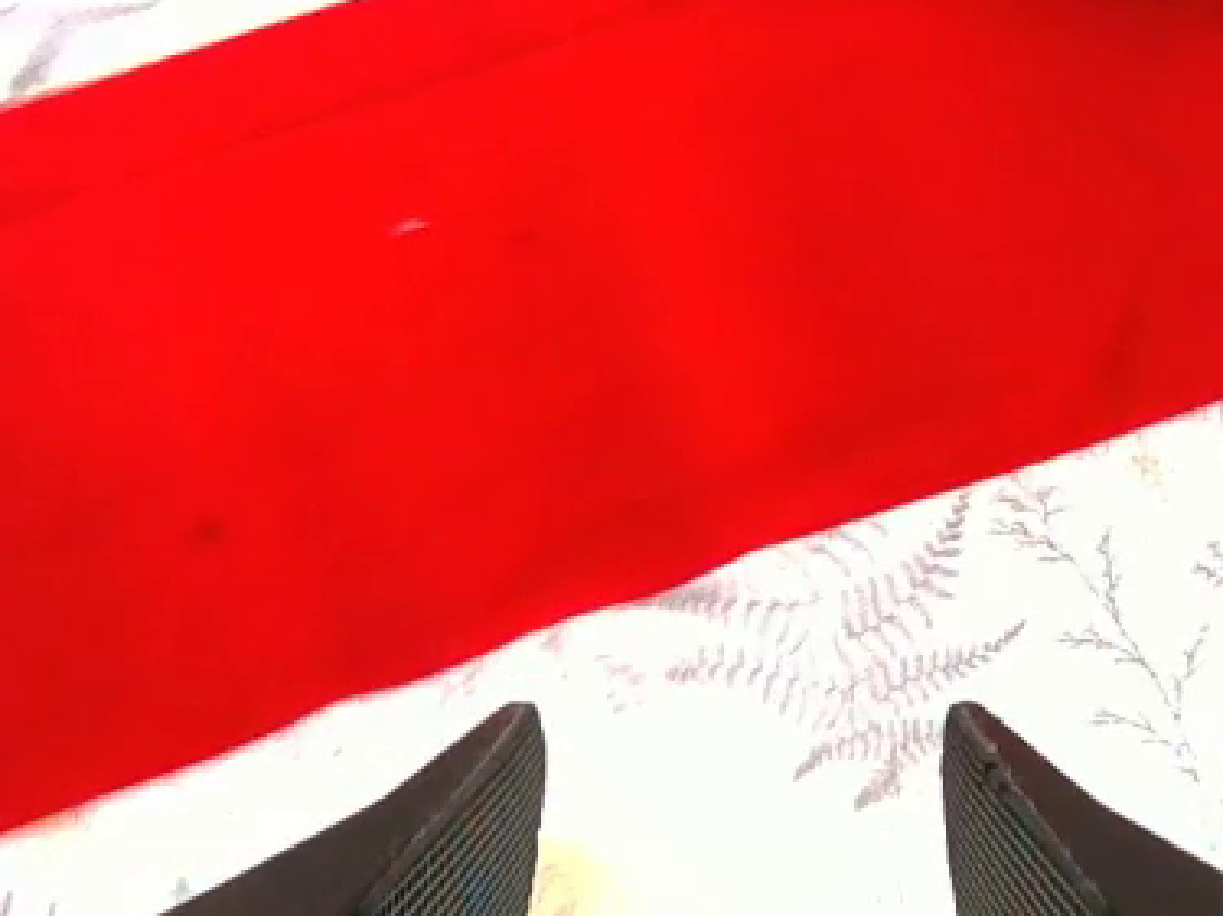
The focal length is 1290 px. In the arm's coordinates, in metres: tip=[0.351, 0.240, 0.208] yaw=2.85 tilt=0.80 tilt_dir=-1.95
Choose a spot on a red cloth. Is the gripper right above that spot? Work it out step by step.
Red cloth: at (203, 396)
Going straight down, the gripper lands at: (689, 583)
Gap right in the image ≈ -0.123 m
Gap up in the image ≈ 0.050 m
Image right, in the arm's axes = (cos(yaw), sin(yaw)) = (cos(2.85), sin(2.85)) = (-0.958, 0.287)
Image up, in the arm's axes = (-sin(yaw), cos(yaw)) = (-0.287, -0.958)
Move = gap right × image right + gap up × image up = -0.123 × (-0.958, 0.287) + 0.050 × (-0.287, -0.958) = (0.103, -0.083) m
Target = tip + move = (0.351, 0.240) + (0.103, -0.083) = (0.454, 0.157) m
Length of the move = √(0.103² + (-0.083)²) = 0.132 m
Lined up (within 0.02 m)? 0.132 ≥ 0.02, so no
